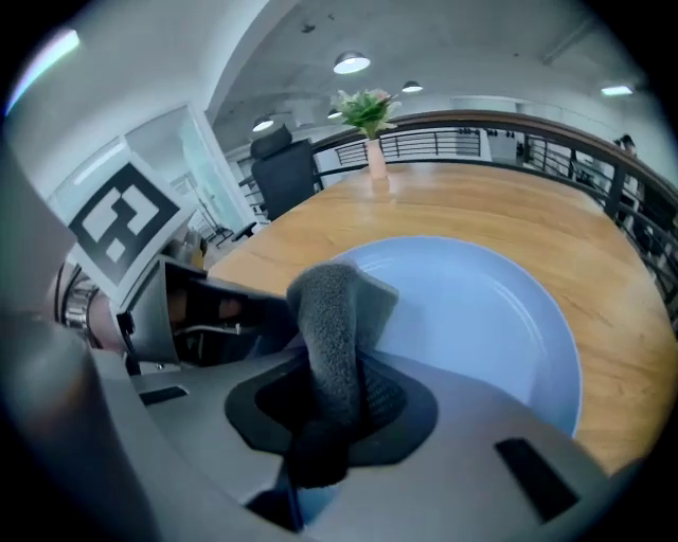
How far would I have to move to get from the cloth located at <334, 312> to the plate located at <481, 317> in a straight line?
~129 mm
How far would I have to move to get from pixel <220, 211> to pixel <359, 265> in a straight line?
~3677 mm
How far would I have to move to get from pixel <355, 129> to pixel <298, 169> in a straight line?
~438 mm
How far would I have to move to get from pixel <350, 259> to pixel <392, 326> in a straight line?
~86 mm
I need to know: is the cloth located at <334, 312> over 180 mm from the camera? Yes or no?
no
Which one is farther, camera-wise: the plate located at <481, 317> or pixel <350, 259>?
pixel <350, 259>
